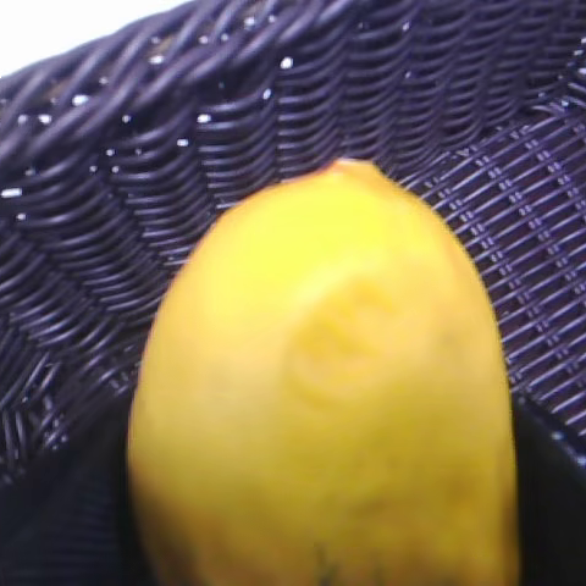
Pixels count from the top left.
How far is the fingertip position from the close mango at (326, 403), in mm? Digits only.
36
